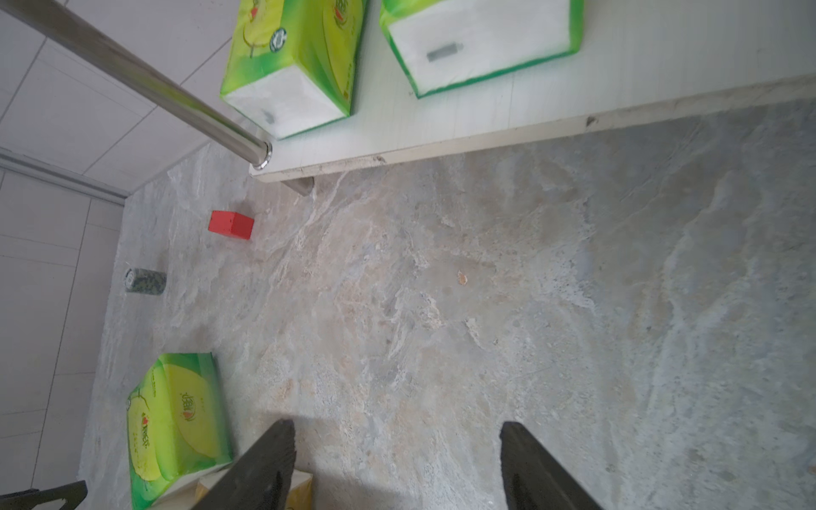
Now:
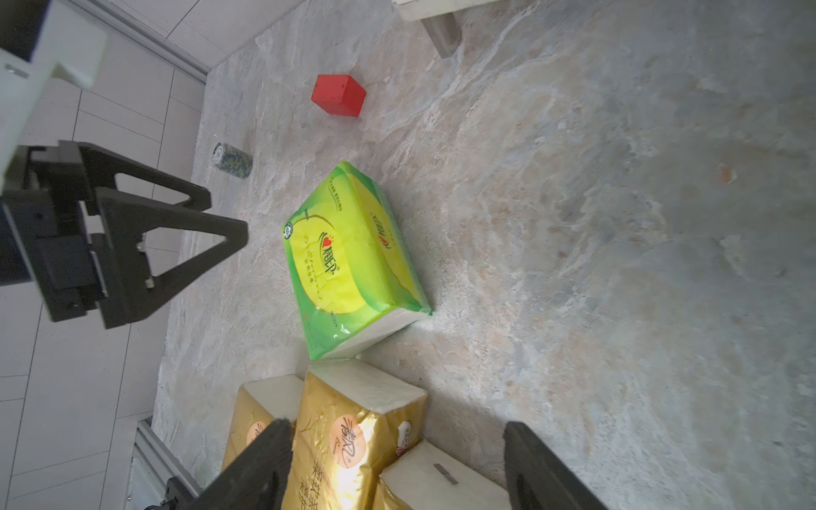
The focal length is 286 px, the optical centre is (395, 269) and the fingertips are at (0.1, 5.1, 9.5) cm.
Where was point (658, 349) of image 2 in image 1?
[448, 405]
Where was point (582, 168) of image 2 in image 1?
[392, 277]
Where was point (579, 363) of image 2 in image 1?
[408, 426]
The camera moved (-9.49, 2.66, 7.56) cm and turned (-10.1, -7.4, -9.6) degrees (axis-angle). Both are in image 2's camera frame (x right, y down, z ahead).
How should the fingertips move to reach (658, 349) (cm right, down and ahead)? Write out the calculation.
Match in image 1: (448, 405)
Lens distortion: small
Without the rotation = (448, 405) rotated by (10.1, 7.4, 9.6) degrees = (464, 360)
Shift in x = 464 - 658 = -194 px
Pixels from centre = 464 - 395 = 69 px
Depth = (focal length * move right - pixels from centre * move ahead) / shift = (286 * (-9.49) - 69 * 7.56) / (-194) = (-2714.14 - 521.64) / (-194) = -3235.78 / (-194) = 16.7 cm
Right of the camera ~ 15.5 cm
Down from the camera ~ 4.3 cm
Offset = (right, down, depth) - fingertips = (15.5, 4.3, 16.7) - (0.1, 5.1, 9.5) = (15.4, -0.8, 7.2) cm
Between the fingers? no
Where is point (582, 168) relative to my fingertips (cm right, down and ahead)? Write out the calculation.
Match in image 1: (392, 277)
Lens distortion: small
Without the rotation = (392, 277) rotated by (10.1, 7.4, 9.6) degrees = (432, 229)
Shift in x = 432 - 582 = -150 px
Pixels from centre = 432 - 395 = 37 px
Depth = (focal length * move right - pixels from centre * move ahead) / shift = (286 * (-9.49) - 37 * 7.56) / (-150) = (-2714.14 - 279.72) / (-150) = -2993.86 / (-150) = 20.0 cm
Right of the camera ~ 13.1 cm
Down from the camera ~ -6.6 cm
Offset = (right, down, depth) - fingertips = (13.1, -6.6, 20.0) - (0.1, 5.1, 9.5) = (13.0, -11.7, 10.5) cm
Between the fingers? no
